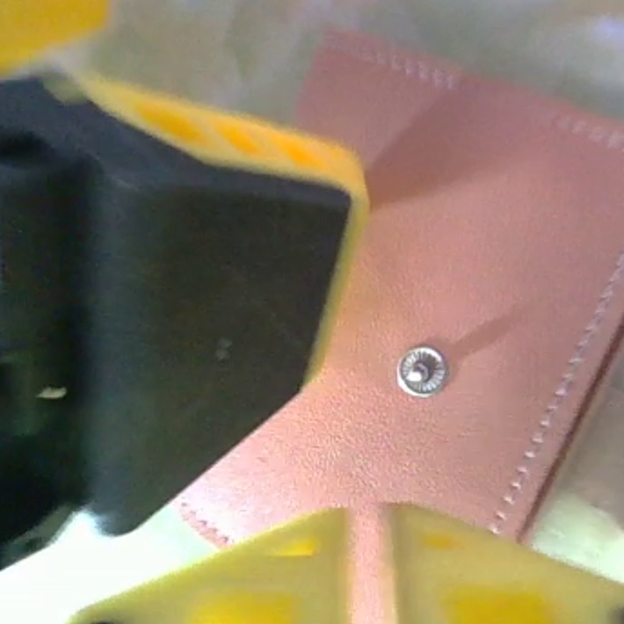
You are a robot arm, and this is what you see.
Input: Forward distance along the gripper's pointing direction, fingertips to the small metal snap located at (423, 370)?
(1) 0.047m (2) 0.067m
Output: 1
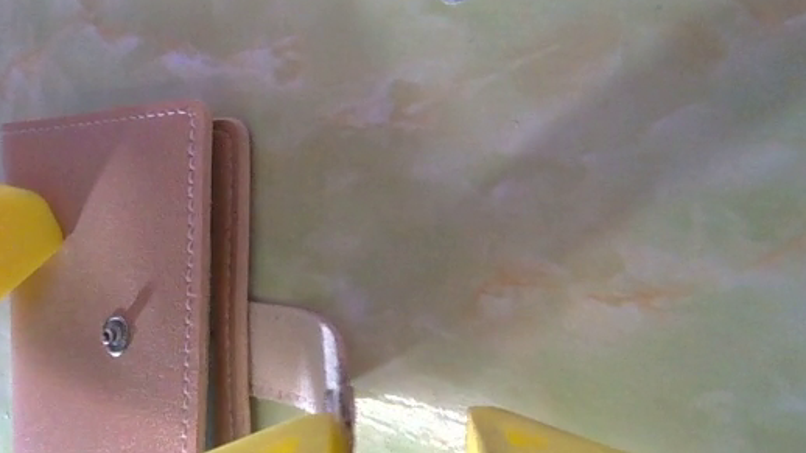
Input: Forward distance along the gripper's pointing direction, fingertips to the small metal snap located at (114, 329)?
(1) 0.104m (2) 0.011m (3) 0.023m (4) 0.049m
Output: 4
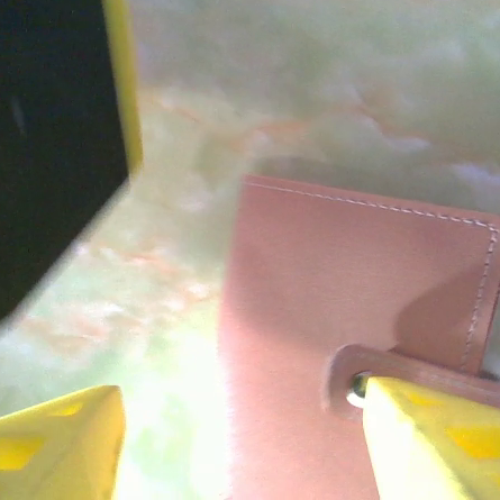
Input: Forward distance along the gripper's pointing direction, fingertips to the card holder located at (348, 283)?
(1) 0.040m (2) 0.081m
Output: 1
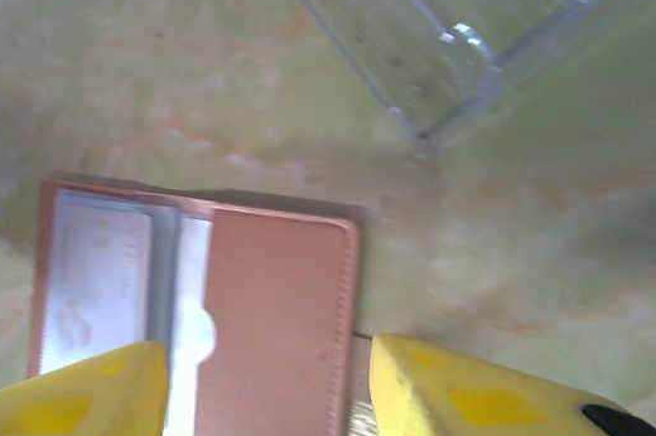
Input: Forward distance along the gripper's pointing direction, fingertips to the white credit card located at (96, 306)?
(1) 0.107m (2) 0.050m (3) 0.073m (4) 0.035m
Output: 1
